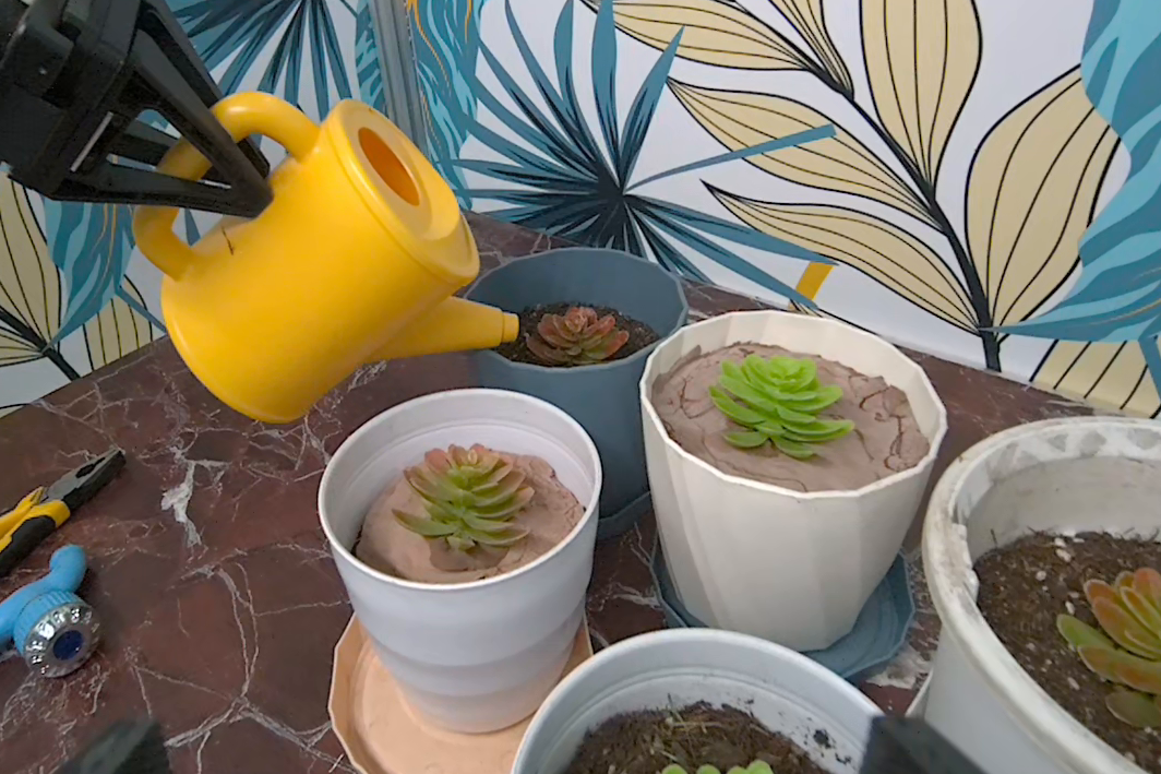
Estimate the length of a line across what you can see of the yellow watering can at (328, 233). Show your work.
Actual span ≈ 14.0 cm
Edge pixels: (162, 295), (449, 189)
Span in pixels = √((449 − 162)² + (295 − 189)²) = 306 px
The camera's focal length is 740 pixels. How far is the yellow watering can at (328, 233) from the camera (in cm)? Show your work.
Depth = focal length × actual span / span in pixels = 740 × 14.0 / 306 = 33.9 cm
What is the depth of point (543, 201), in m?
0.843
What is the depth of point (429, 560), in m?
0.339
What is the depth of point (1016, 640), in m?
0.271
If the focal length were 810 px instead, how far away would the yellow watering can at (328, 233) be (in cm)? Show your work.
Depth = focal length × actual span / span in pixels = 810 × 14.0 / 306 = 37.1 cm
